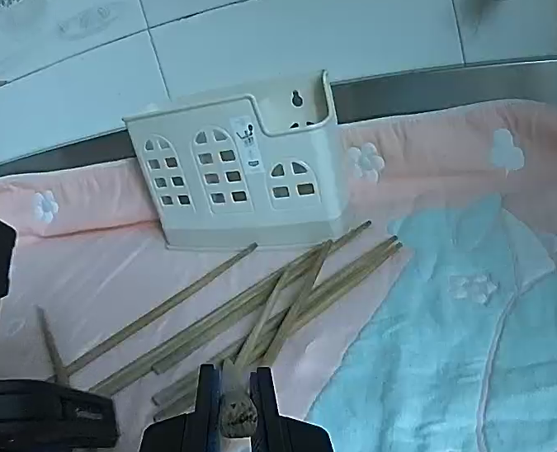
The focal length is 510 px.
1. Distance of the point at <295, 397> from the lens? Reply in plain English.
Looks like 28.0 centimeters.
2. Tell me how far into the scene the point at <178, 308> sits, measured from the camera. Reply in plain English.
It's about 39.9 centimeters away.
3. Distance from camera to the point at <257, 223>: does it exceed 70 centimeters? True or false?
false
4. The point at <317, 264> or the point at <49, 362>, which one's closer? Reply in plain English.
It looks like the point at <49, 362> is nearer.
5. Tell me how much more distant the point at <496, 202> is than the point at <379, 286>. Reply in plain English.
8.0 centimeters, approximately.
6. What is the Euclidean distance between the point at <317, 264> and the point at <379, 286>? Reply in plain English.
Approximately 6.7 centimeters.
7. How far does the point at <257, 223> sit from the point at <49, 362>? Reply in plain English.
roughly 21.7 centimeters
